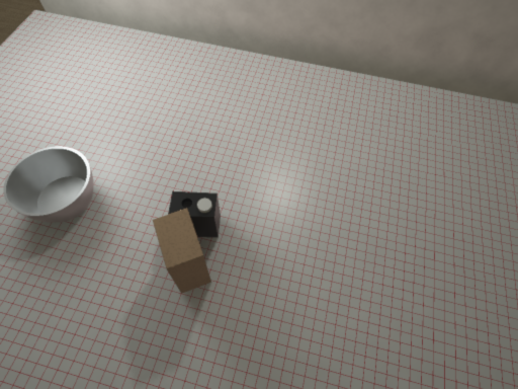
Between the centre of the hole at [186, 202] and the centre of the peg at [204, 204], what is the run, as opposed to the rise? roughly 0.029 m
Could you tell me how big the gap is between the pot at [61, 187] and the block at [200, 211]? roughly 0.146 m
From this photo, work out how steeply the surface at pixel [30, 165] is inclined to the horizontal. roughly 79°
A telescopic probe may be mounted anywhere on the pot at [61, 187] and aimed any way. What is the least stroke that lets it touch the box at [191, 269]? roughly 0.156 m
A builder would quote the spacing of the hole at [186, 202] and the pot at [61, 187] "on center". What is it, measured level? roughly 0.243 m
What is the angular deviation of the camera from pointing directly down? roughly 30°
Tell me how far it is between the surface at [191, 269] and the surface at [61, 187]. roughly 0.334 m
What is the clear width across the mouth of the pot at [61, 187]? roughly 0.128 m
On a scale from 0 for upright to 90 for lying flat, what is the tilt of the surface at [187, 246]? roughly 90°
